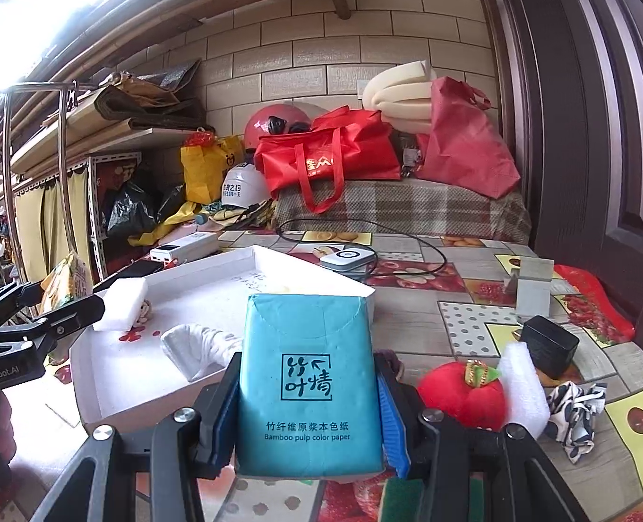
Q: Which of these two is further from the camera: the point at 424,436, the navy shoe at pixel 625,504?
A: No navy shoe in this image.
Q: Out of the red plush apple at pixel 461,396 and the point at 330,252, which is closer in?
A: red plush apple at pixel 461,396
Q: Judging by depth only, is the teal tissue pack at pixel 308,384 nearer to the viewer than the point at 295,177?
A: Yes.
